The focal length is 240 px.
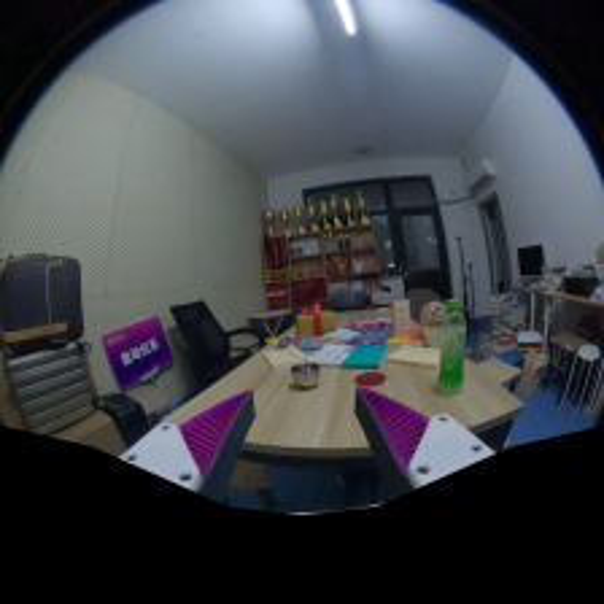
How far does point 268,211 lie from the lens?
3.73 meters

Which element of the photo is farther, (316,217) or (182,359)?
(316,217)

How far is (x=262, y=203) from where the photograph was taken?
3.78 metres

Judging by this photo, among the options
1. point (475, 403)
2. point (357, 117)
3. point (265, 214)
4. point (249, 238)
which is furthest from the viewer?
point (265, 214)

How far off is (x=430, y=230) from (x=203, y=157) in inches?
135.77

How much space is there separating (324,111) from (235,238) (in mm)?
1979

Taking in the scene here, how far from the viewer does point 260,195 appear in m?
3.69

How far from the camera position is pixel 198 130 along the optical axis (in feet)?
6.47

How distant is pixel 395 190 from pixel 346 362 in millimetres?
3652

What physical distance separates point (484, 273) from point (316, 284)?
9.522 ft

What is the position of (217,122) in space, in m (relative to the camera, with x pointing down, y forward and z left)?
(-2.006, 1.933, 0.974)

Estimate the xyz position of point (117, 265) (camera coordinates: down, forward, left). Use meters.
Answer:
(-0.241, 1.222, 1.281)

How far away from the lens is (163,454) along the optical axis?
6.6cm

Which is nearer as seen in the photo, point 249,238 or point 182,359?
point 182,359

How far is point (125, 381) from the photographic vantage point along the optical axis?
3.764 feet

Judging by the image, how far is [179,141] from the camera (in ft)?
5.57

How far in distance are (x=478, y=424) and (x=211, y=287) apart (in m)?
2.49

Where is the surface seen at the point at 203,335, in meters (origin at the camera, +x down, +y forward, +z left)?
(0.279, 1.752, 0.798)

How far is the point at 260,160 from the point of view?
10.093ft

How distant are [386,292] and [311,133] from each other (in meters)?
2.48

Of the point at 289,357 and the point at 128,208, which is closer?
the point at 289,357

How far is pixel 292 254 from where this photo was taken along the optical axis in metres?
3.72

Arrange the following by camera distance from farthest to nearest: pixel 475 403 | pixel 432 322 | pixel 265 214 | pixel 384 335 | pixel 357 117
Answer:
pixel 265 214 → pixel 357 117 → pixel 384 335 → pixel 432 322 → pixel 475 403
